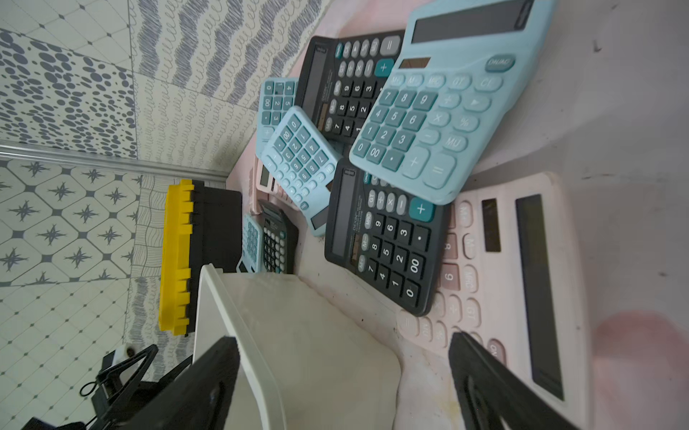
What do the fingertips have to move, sideways, up/down and forward/back, to reach the light blue calculator at (465, 66)?
=> 9.2cm right, 9.7cm up, 14.8cm forward
What do the fingertips have to move, sideways, up/down and forward/back, to reach the teal calculator at (278, 88)?
=> 9.9cm left, 7.8cm up, 34.4cm forward
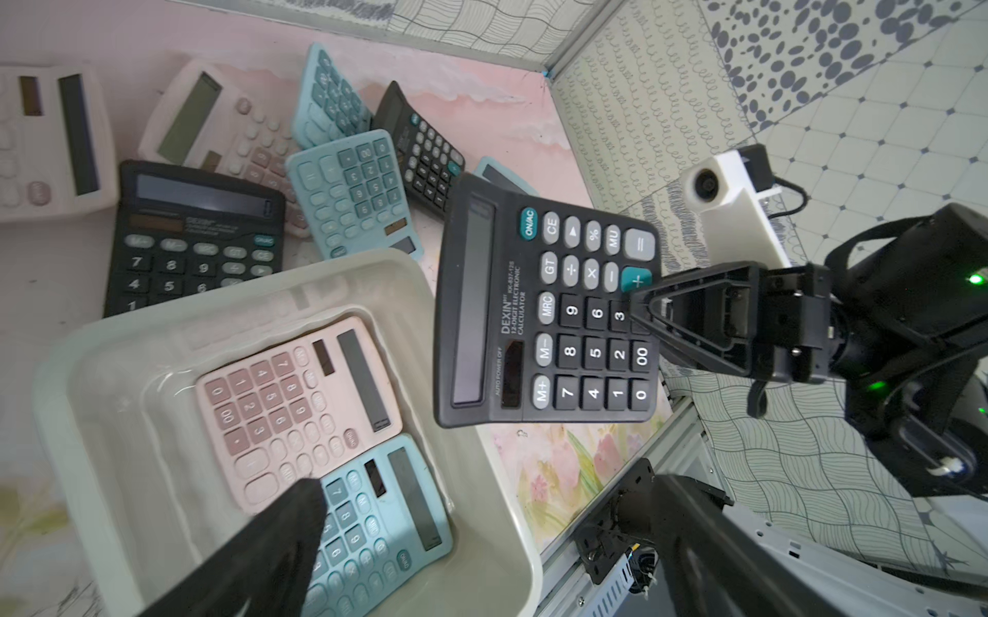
What do the fingertips have to move, sideways, up/down and forward/back, to reach the teal calculator at (331, 110)?
=> 16.4cm left, 9.1cm up, 34.7cm forward
What do the fingertips have to move, sideways, up/down and forward/back, to reach the outer black calculator at (430, 161)?
=> 7.8cm left, 3.3cm up, 44.0cm forward
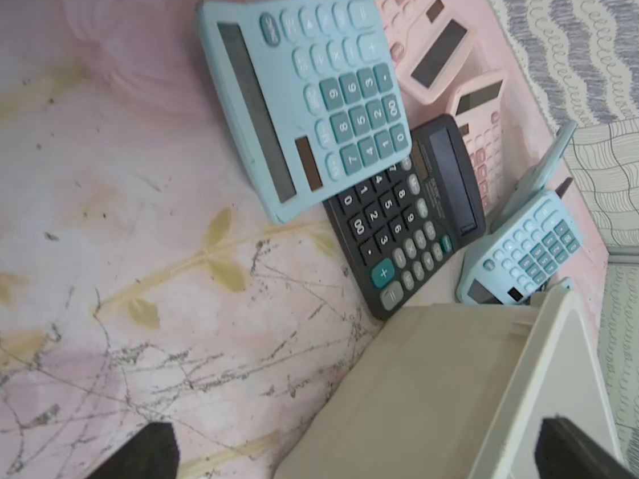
What do the fingertips have to move, sideways, up/down and forward/back, to reach the light blue calculator at (301, 66)?
=> 3.5cm left, 6.2cm up, 20.0cm forward
